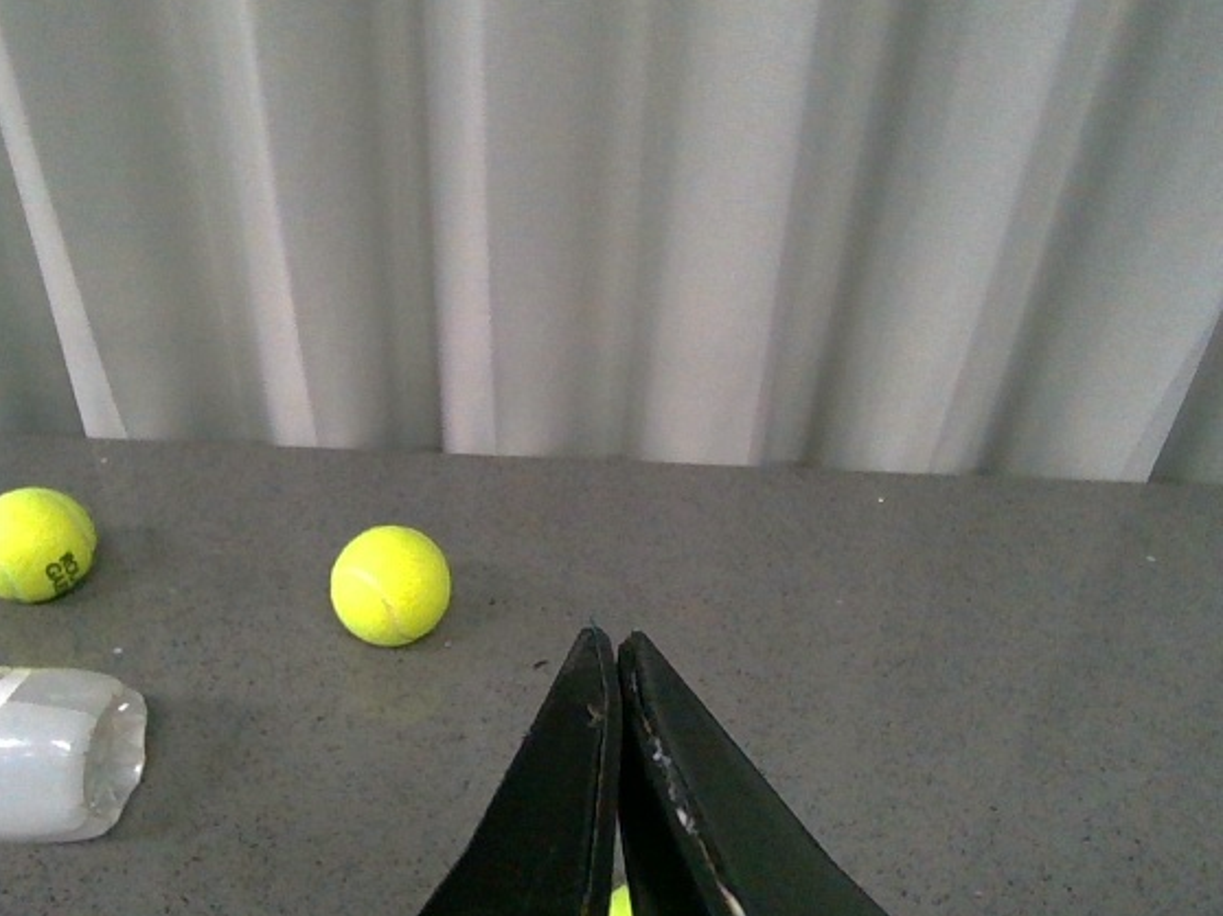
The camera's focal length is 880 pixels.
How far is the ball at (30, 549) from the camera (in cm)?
53.3
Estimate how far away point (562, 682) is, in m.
0.087
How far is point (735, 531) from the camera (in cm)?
61.9
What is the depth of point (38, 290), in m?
0.648
